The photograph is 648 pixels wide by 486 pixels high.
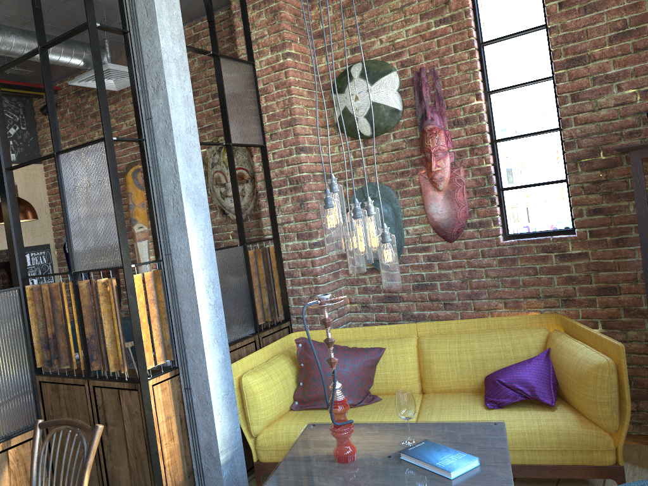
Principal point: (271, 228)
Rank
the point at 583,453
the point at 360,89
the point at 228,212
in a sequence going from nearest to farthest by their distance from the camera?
the point at 583,453, the point at 360,89, the point at 228,212

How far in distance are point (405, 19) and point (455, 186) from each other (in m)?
1.16

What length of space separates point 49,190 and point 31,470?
448 centimetres

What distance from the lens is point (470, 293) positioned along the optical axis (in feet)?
11.9

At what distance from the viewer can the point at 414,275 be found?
12.5ft

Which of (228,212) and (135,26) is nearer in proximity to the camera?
(135,26)

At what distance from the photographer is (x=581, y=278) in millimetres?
3242

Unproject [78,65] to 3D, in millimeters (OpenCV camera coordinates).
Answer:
(-1472, -1246, 4260)

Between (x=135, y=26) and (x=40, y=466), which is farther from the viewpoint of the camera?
(x=135, y=26)

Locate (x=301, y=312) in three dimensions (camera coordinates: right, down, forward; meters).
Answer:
(0.22, 0.59, 3.94)

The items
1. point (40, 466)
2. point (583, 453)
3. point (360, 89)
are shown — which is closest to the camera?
point (40, 466)

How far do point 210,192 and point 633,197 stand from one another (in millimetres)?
3027

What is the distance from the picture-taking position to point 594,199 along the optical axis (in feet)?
10.4

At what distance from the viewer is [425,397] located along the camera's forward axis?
337cm

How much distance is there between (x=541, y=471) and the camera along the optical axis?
2702 millimetres

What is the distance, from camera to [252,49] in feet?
13.0

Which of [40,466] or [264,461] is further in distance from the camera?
[264,461]

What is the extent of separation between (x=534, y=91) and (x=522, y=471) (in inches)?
85.3

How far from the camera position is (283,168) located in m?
3.92

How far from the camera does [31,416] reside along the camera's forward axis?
7.77 feet

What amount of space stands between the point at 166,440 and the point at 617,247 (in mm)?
2696

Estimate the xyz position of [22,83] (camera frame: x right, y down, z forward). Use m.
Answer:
(-2.44, -1.42, 5.47)

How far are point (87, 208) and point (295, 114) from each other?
1.57 metres
